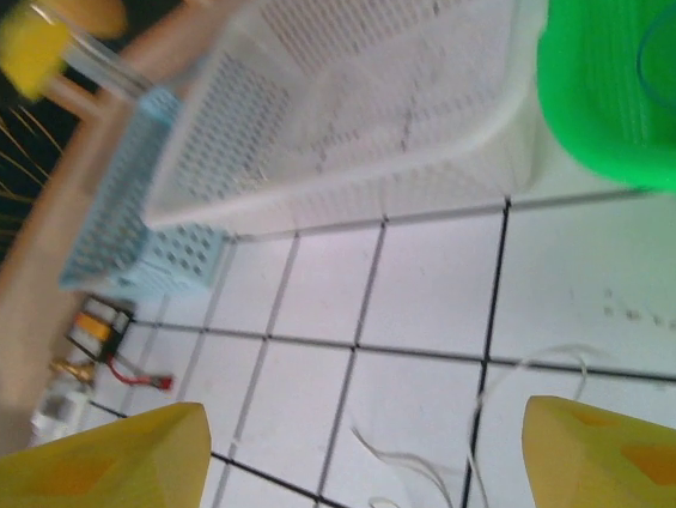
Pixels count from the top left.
the spot at pixel (35, 273) camera range (cm)	70.6
the spot at pixel (16, 378) camera range (cm)	68.1
the spot at pixel (608, 338) camera range (cm)	23.2
